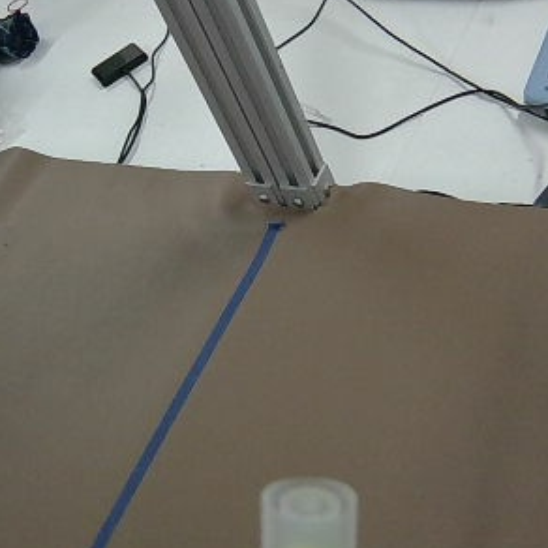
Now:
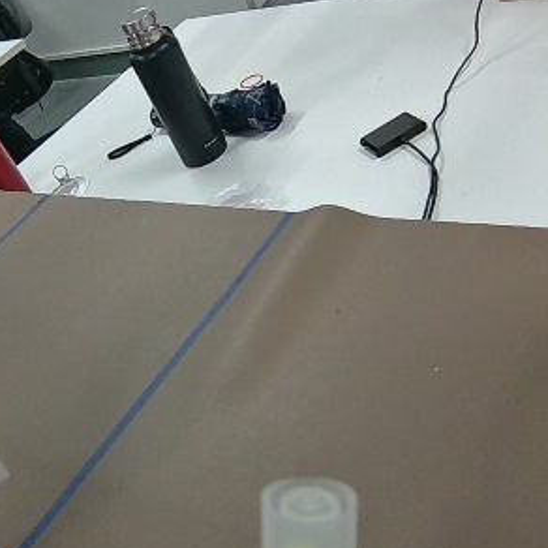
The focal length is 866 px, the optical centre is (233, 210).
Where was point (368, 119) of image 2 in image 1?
[104, 47]
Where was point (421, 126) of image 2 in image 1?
[142, 57]
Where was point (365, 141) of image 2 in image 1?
[95, 71]
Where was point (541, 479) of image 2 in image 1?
[103, 380]
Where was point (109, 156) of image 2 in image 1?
out of view
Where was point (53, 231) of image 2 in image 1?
out of view
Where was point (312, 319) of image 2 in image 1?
out of view
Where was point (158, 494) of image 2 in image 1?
out of view
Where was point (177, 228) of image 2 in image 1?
out of view
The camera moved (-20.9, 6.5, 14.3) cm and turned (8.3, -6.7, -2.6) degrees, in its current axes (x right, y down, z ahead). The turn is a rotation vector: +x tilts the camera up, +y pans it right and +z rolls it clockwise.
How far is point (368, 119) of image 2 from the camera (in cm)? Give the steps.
Match in image 1: (104, 47)
Lens distortion: small
Corrected for the turn = (104, 47) rotated by (-8.3, 6.7, 2.6) degrees = (212, 172)
Shift in x = 212 - 368 = -156 px
Pixels from centre = 212 - 233 = -21 px
Depth = (focal length × move right - pixels from centre × move ahead) / shift = (866 × (-20.9) - (-21) × 14.3) / (-156) = (-18099.4 - (-300.3)) / (-156) = -17799.1 / (-156) = 114.1 cm
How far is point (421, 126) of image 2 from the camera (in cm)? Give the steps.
Match in image 1: (142, 57)
Lens distortion: small
Corrected for the turn = (142, 57) rotated by (-8.3, 6.7, 2.6) degrees = (248, 183)
Shift in x = 248 - 421 = -173 px
Pixels from centre = 248 - 233 = 15 px
Depth = (focal length × move right - pixels from centre × move ahead) / shift = (866 × (-20.9) - 15 × 14.3) / (-173) = (-18099.4 - 214.5) / (-173) = -18313.9 / (-173) = 105.9 cm
